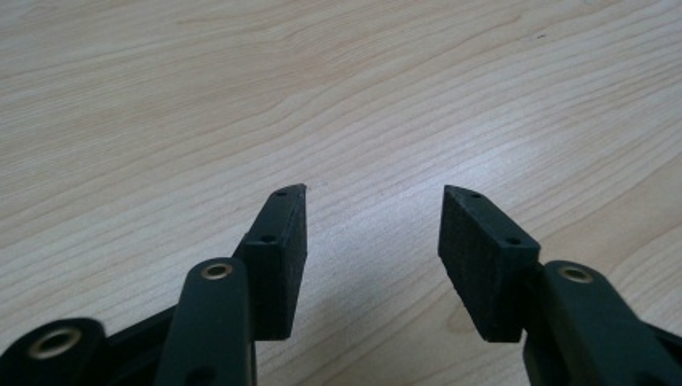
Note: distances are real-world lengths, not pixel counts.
1. How far is point (478, 155) located from point (168, 57)?
18.0 centimeters
2. How far is point (554, 253) located from point (187, 82)?
19.4 centimeters
3. How far is point (373, 369) located from point (502, 98)?
14.4 centimeters
4. Which lies at a shorter distance from the camera: point (168, 57) or point (373, 369)?
point (373, 369)
5. Could you check if point (502, 98) is closer to the camera than 30 centimeters? (yes/no)
yes
